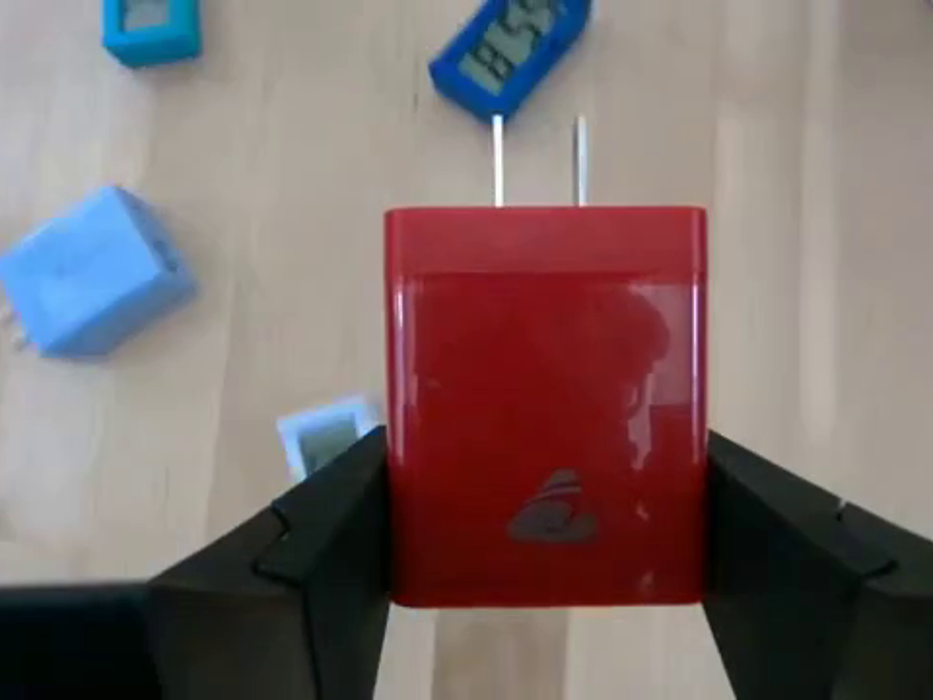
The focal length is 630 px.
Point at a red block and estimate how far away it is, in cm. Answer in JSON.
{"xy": [551, 436], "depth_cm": 8.4}
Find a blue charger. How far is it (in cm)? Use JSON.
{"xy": [92, 275], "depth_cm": 23.2}
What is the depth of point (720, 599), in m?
0.09
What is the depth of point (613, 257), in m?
0.08
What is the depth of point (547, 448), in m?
0.08
